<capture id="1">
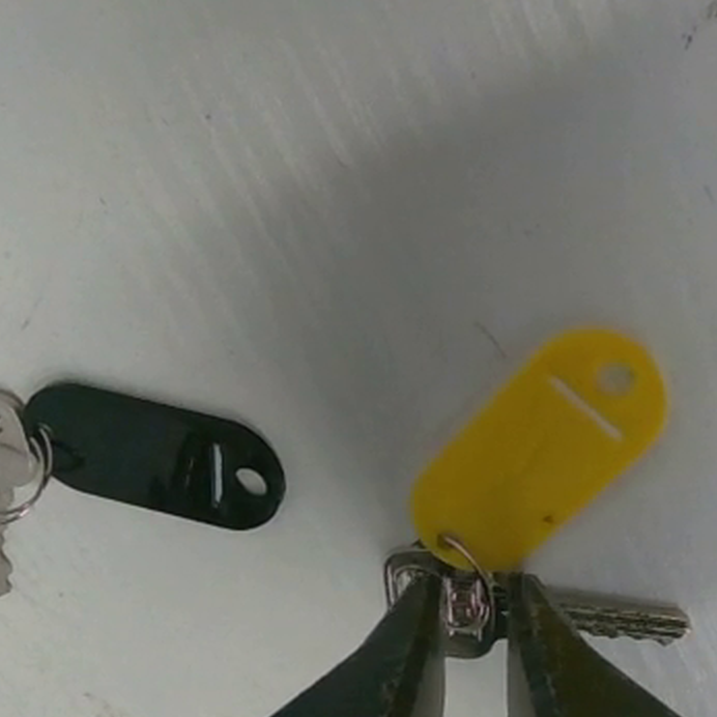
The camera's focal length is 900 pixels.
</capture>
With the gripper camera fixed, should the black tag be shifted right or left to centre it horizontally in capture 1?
Right
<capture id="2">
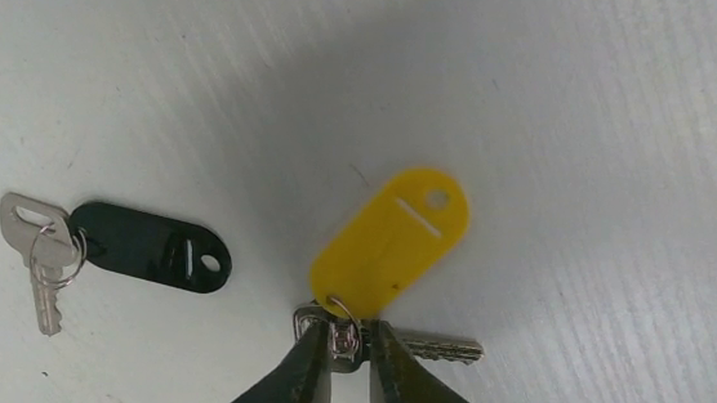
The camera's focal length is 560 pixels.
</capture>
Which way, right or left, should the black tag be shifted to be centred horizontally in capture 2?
Right
